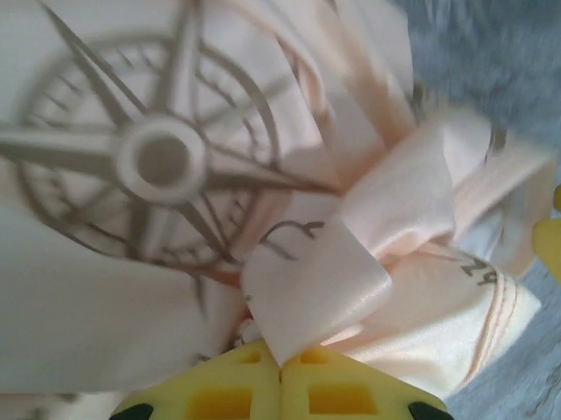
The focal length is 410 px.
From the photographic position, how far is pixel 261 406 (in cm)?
6.3

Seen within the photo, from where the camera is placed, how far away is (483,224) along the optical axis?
18.7 centimetres

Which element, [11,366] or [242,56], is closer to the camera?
[11,366]

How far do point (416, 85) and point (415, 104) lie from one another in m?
0.010

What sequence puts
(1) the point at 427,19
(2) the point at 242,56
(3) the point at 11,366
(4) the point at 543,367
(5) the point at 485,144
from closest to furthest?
(3) the point at 11,366
(2) the point at 242,56
(5) the point at 485,144
(1) the point at 427,19
(4) the point at 543,367

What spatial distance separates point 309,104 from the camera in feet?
0.440

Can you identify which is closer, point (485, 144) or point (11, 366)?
point (11, 366)

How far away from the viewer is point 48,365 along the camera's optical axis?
98 mm

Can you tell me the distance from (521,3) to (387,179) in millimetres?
214

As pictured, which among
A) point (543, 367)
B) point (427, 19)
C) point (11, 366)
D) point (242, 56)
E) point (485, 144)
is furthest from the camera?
point (543, 367)

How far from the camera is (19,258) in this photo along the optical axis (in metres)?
0.096

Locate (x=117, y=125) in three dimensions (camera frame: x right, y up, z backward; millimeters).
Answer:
(-43, 22, -106)

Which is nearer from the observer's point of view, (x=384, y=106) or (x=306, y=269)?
(x=306, y=269)

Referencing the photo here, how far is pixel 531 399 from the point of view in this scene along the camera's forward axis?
260 mm

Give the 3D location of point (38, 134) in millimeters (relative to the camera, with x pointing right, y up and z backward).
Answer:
(-60, 18, -99)

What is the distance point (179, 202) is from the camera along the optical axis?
0.381ft

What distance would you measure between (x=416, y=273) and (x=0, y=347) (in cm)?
10.5

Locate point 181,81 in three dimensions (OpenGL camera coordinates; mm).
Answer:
(-27, 35, -112)

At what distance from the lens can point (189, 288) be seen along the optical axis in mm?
113

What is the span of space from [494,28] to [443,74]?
52 mm

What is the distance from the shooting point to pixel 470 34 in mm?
234

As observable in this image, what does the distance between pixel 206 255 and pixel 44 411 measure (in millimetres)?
57

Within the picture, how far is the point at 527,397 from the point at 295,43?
0.861 feet
